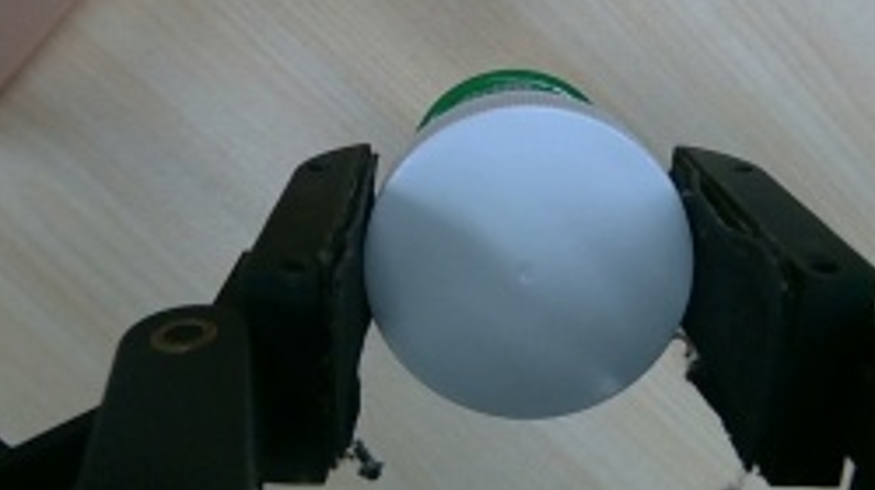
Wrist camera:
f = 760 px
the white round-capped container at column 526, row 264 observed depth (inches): 3
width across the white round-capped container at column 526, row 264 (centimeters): 4
